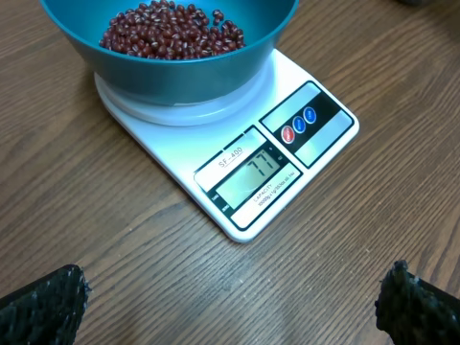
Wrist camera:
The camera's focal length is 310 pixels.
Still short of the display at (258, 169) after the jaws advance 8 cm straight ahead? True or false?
True.
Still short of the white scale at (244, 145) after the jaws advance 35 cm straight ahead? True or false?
False.
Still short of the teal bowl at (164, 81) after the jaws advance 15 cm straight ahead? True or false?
False.
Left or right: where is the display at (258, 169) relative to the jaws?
right
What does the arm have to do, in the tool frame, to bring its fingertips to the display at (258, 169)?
Right: 1.5 cm, then down: 2.8 cm, then forward: 14.2 cm.
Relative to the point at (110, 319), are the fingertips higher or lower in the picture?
Higher.
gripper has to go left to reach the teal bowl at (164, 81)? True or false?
True.
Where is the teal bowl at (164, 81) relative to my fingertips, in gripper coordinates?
Left: 4.3 cm, then up: 4.0 cm, then forward: 11.6 cm.
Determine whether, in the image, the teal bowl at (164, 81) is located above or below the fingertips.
Above.
